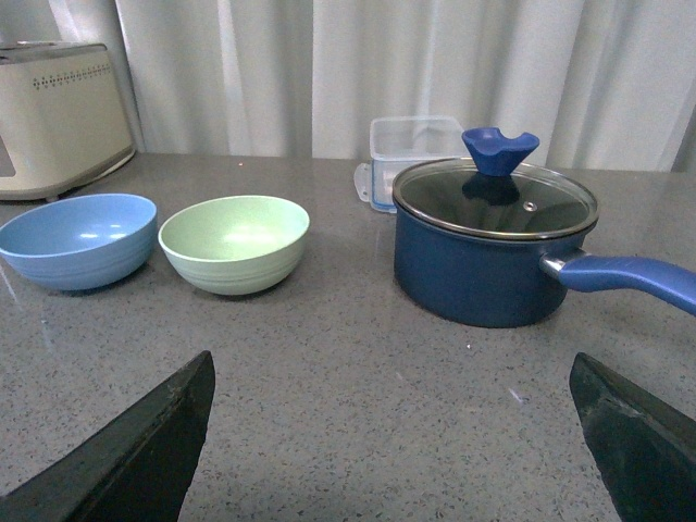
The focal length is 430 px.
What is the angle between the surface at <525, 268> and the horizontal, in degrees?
87°.

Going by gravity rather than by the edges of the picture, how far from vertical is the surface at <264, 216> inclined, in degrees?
19°.

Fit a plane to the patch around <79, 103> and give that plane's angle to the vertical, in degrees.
0°.

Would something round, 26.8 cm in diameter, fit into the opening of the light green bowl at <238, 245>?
No.

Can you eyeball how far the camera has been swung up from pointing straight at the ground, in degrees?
60°.

